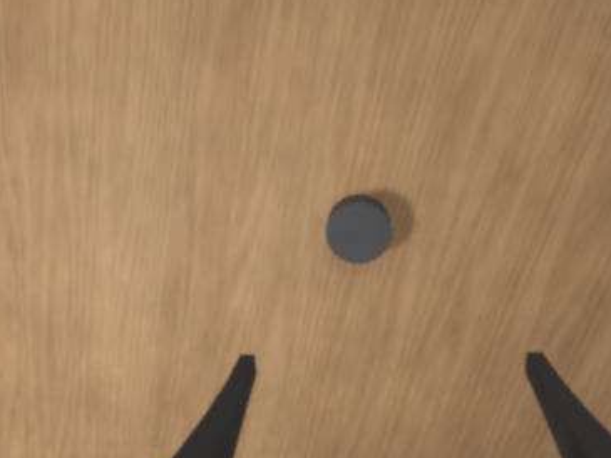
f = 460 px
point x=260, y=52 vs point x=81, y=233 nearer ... point x=260, y=52
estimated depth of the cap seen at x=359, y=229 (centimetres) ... 36
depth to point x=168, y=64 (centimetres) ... 35
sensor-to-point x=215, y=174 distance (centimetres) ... 38
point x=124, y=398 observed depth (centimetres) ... 47
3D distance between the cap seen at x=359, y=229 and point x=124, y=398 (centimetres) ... 29
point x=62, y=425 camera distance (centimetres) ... 49
